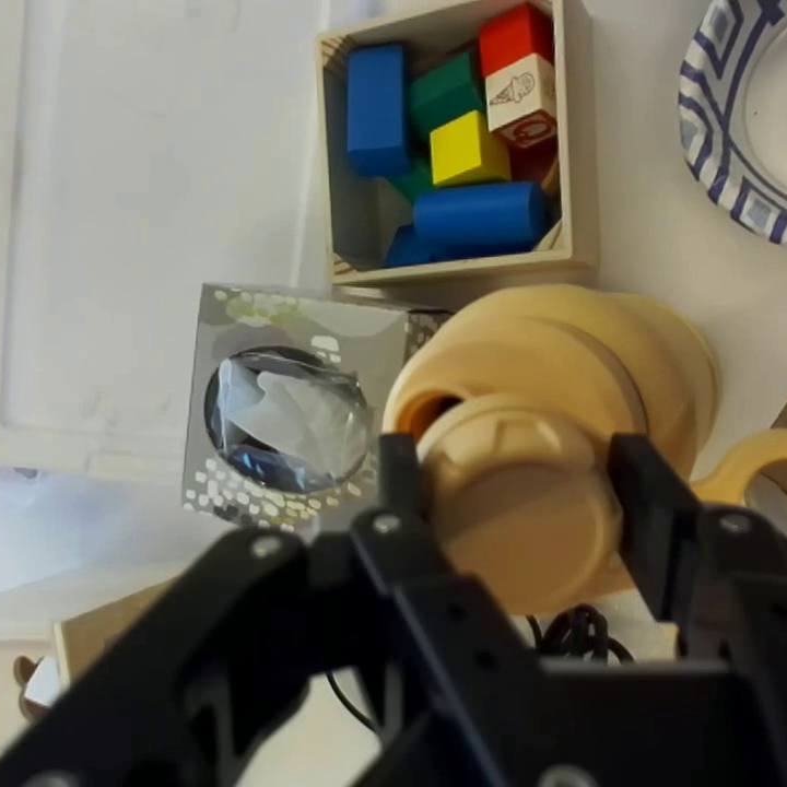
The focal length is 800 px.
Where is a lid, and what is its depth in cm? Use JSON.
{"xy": [526, 512], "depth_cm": 16.0}
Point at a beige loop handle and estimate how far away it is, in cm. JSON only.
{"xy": [774, 446], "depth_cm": 18.5}
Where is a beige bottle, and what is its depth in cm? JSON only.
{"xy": [564, 364], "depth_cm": 18.2}
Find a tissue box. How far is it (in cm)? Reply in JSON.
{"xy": [302, 353], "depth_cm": 36.6}
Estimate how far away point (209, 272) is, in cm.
49.3
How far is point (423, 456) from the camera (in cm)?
16.7
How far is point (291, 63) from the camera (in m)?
0.479
